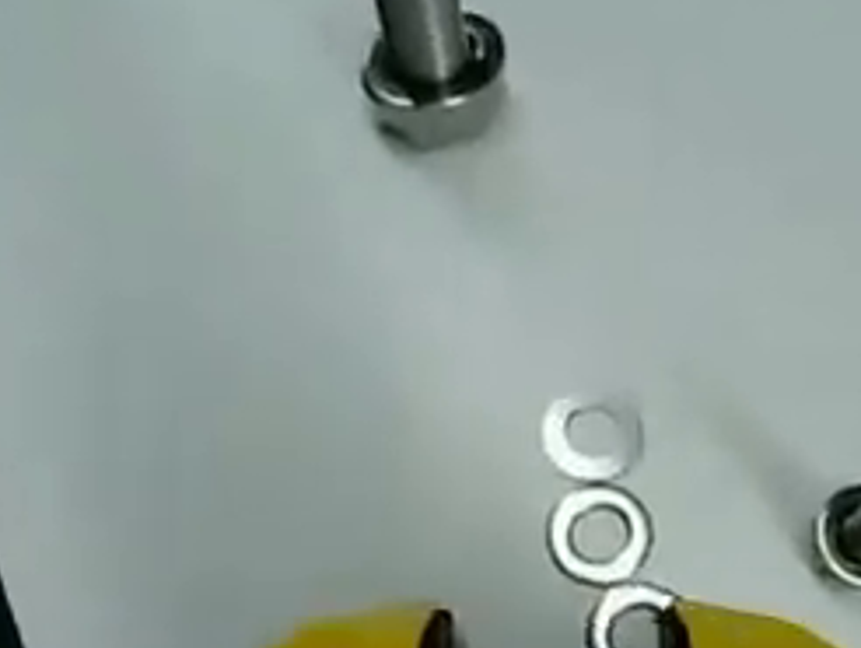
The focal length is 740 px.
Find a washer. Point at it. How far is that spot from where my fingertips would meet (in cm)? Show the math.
Where the fingertips would meet: at (585, 584), depth ≈ 12.8 cm
Washer: at (596, 499), depth ≈ 13.6 cm
Ahead = object depth - fingertip depth = 13.6 - 12.8 = 0.8 cm
Right of the fingertips ≈ 0.2 cm
Down from the fingertips ≈ -1.4 cm
Distance = sqrt(ahead^2 + right^2 + down^2) = sqrt(0.8^2 + 0.2^2 + (-1.4)^2) = 1.6 cm
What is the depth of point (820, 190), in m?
0.168
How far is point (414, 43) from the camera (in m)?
0.161
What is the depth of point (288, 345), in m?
0.158
